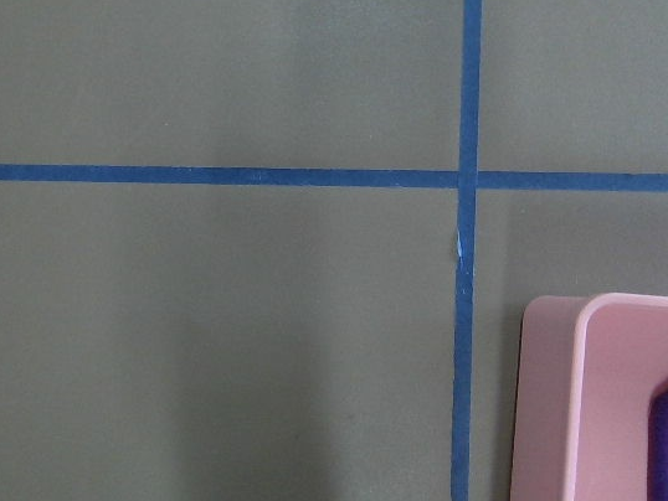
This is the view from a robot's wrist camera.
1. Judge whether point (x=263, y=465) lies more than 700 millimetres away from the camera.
no
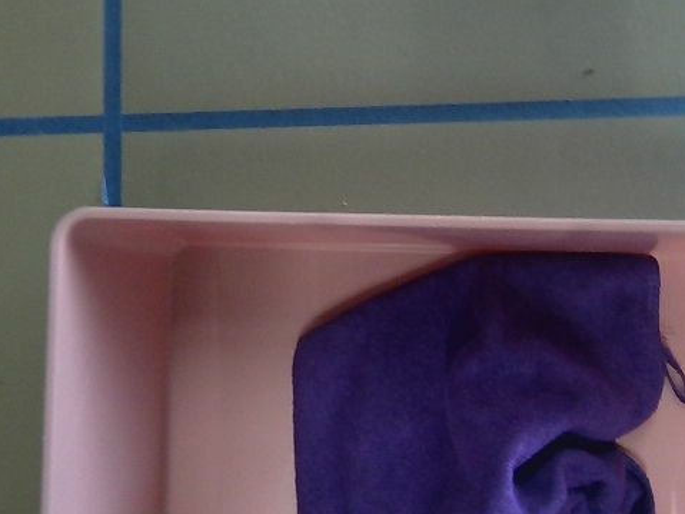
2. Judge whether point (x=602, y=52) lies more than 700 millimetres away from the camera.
no
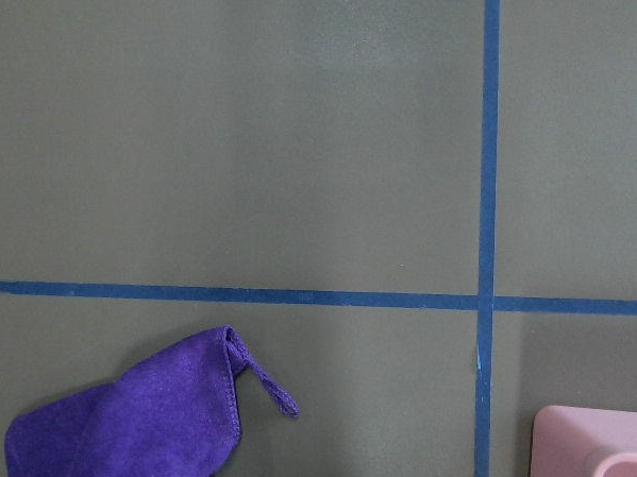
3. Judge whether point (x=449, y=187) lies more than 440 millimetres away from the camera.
no
